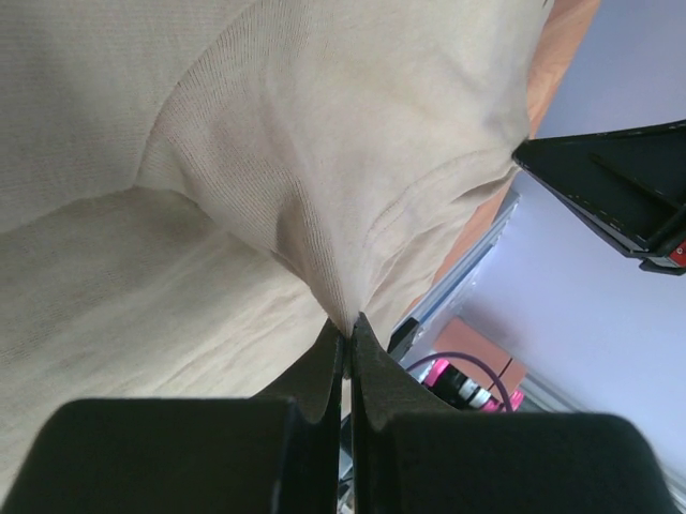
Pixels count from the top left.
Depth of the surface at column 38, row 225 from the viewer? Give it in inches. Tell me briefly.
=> The surface at column 38, row 225 appears at a camera distance of 2.9in.
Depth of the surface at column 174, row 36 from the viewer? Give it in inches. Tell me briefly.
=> The surface at column 174, row 36 appears at a camera distance of 2.7in.
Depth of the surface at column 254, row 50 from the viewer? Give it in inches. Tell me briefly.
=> The surface at column 254, row 50 appears at a camera distance of 3.3in.
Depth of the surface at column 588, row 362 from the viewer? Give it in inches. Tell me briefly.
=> The surface at column 588, row 362 appears at a camera distance of 22.9in.
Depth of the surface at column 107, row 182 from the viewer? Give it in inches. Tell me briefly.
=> The surface at column 107, row 182 appears at a camera distance of 3.0in.
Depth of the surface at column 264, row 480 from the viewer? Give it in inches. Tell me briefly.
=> The surface at column 264, row 480 appears at a camera distance of 1.2in.
